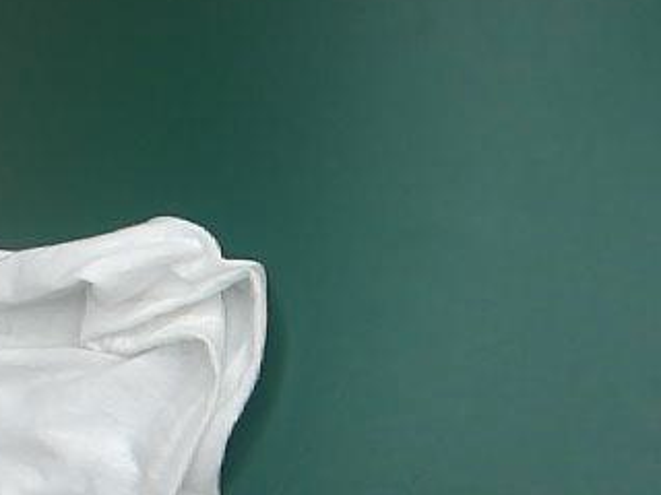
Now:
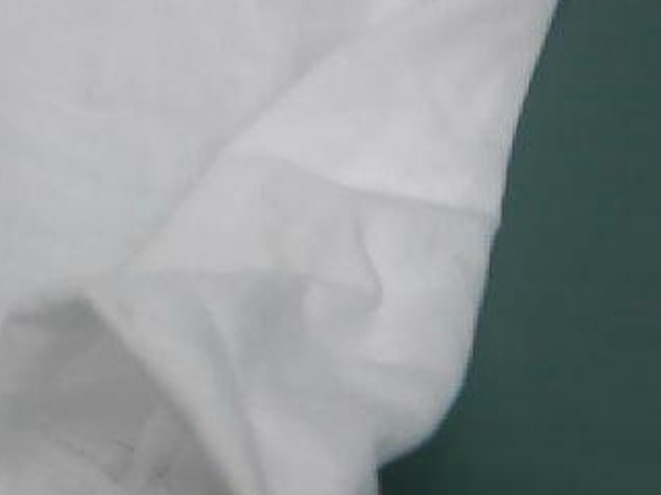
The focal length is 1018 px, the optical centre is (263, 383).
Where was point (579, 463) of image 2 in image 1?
out of view
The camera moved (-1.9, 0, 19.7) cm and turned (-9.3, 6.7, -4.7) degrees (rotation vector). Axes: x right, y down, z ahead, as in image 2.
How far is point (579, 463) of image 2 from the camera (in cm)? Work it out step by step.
In image 1: out of view, so can't triangulate
Depth by eye ≈ 18.4 cm
